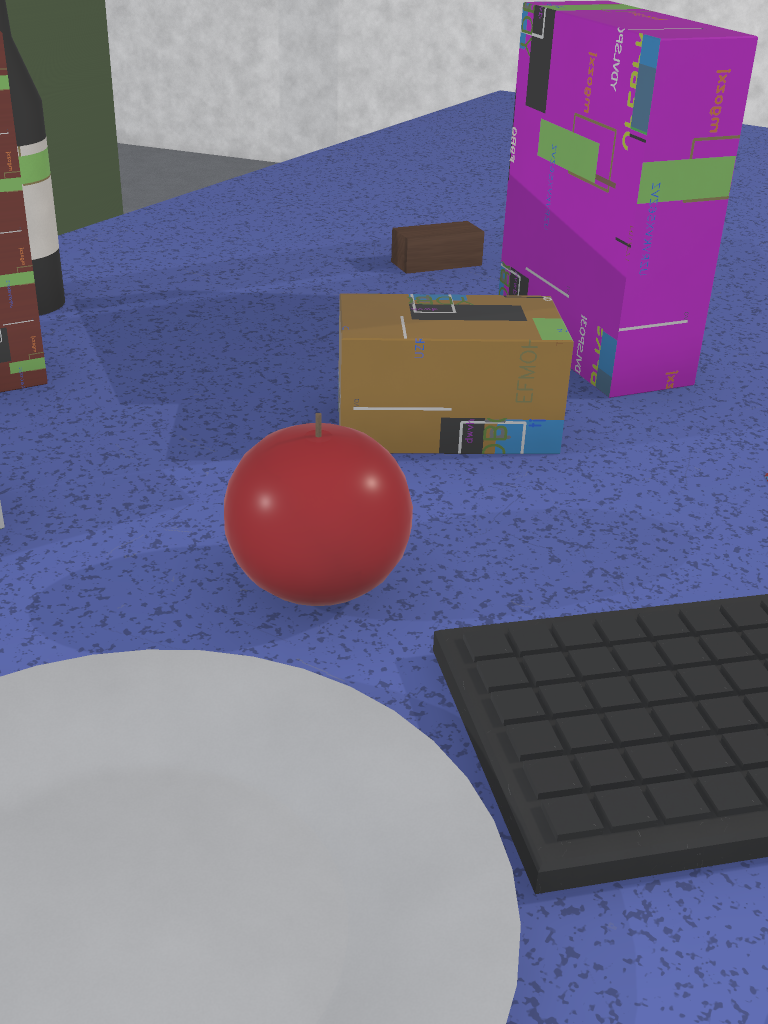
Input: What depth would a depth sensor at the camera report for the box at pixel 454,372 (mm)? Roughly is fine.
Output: 608 mm
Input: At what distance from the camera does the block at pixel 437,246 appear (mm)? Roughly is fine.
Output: 894 mm
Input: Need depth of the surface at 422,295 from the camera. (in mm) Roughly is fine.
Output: 655 mm
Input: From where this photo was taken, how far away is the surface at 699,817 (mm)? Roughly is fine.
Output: 381 mm
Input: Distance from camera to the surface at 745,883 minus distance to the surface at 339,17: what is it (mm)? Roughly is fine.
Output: -3179 mm
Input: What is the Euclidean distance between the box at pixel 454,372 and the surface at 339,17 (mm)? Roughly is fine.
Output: 3297 mm
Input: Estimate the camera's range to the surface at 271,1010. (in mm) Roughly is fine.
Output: 326 mm
